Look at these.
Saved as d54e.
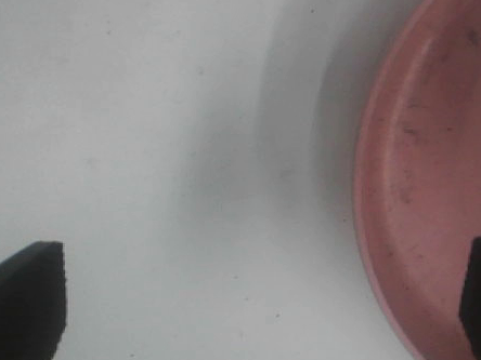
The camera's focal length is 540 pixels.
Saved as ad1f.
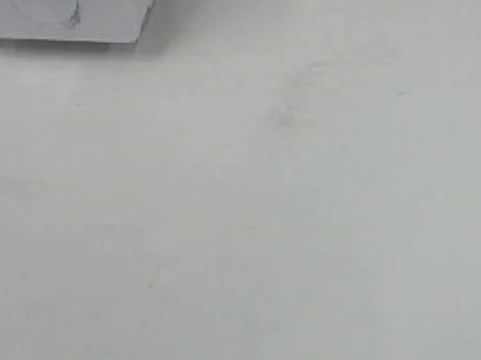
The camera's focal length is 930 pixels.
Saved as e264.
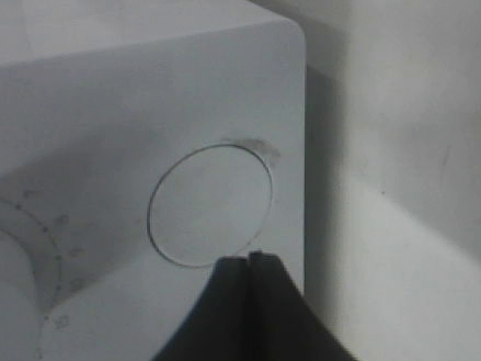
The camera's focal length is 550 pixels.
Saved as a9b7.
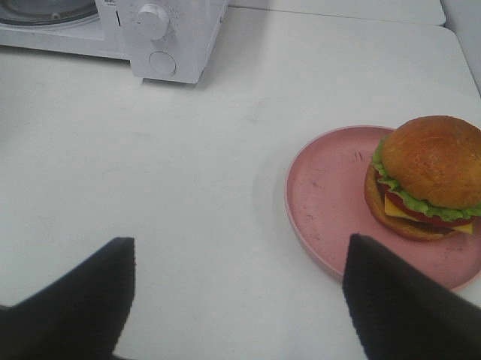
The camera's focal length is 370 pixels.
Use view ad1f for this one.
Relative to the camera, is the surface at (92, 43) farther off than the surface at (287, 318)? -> Yes.
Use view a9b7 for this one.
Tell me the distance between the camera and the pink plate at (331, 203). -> Roughly 409 millimeters from the viewpoint.
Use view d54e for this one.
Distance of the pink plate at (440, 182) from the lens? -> Roughly 213 millimeters from the viewpoint.
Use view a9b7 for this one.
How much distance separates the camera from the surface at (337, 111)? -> Roughly 511 millimeters from the viewpoint.
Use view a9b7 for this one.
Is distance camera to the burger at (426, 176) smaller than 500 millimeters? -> Yes.
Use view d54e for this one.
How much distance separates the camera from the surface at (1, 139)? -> It's about 203 millimeters away.
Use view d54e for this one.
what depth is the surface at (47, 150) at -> Approximately 205 millimeters.
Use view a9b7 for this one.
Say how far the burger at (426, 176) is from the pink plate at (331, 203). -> About 105 millimeters.
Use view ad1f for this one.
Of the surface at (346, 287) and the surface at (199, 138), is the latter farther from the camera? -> Yes.
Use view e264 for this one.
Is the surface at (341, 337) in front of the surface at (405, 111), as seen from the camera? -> No.
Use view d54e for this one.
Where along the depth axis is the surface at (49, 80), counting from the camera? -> Estimated at 199 millimeters.
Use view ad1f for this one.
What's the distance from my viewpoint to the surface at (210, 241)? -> The camera is 446 millimeters from the surface at (210, 241).
